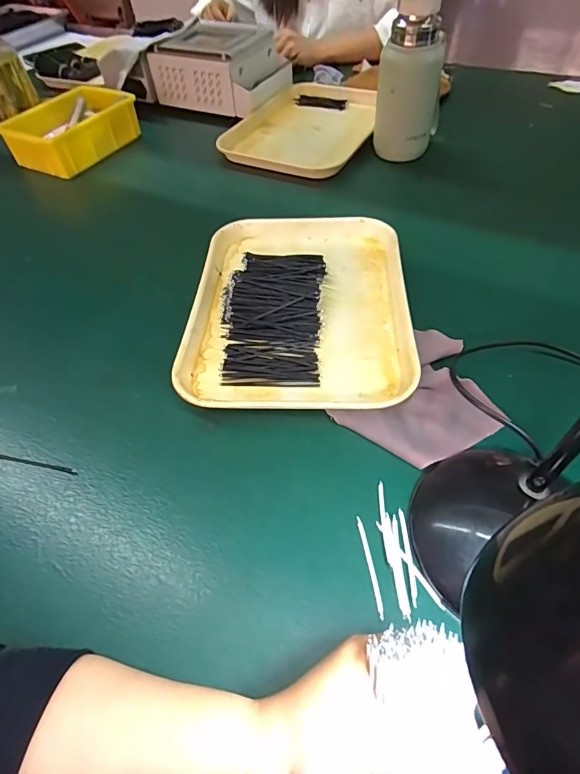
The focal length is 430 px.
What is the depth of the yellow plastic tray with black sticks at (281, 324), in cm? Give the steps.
Edge pixels: (171, 370), (420, 368)
True size ≈ 27.2 cm
Size in the image = √((420 − 171)² + (370 − 368)²) = 249 px
Depth = focal length × true size ÷ size in the image = 430 × 27.2 ÷ 249 = 47.0 cm
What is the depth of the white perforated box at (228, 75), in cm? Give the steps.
Edge pixels: (147, 60), (292, 76)
True size ≈ 27.7 cm
Size in the image = √((292 − 147)² + (76 − 60)²) = 146 px
Depth = focal length × true size ÷ size in the image = 430 × 27.7 ÷ 146 = 81.6 cm
